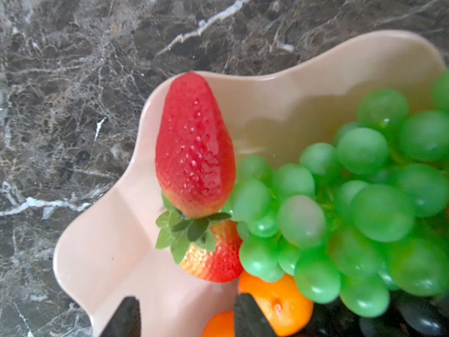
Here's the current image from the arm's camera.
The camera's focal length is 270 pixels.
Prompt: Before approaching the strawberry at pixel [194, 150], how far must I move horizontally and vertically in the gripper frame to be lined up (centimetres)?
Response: right by 0.4 centimetres and up by 4.1 centimetres

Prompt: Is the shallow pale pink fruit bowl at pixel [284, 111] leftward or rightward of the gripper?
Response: right

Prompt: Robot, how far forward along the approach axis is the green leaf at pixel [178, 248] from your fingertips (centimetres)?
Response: 4.4 centimetres

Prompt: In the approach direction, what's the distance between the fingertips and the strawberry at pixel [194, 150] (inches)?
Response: 1.3 inches

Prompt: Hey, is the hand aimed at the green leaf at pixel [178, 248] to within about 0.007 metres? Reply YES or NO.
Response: NO

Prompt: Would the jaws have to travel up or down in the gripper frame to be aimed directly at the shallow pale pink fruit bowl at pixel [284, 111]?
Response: up

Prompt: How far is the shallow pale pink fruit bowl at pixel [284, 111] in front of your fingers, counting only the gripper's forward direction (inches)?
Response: 2.9 inches

